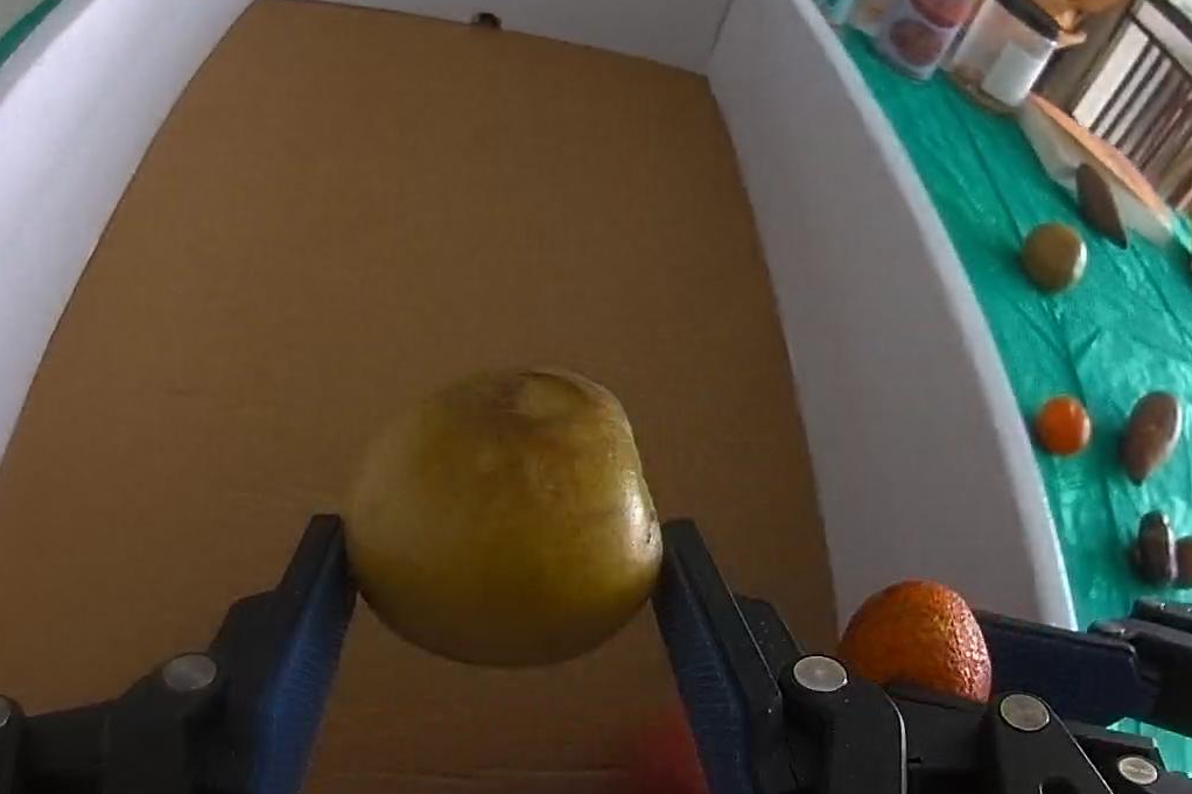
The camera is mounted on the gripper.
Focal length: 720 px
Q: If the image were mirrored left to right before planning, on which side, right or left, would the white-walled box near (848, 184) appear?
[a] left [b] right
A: [a] left
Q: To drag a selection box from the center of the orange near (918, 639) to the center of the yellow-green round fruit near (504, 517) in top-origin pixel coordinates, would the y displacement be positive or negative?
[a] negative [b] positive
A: [a] negative
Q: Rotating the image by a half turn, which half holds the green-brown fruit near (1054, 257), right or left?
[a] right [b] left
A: [b] left
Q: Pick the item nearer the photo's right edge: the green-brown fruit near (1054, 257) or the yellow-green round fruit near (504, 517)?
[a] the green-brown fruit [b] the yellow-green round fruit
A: [a] the green-brown fruit
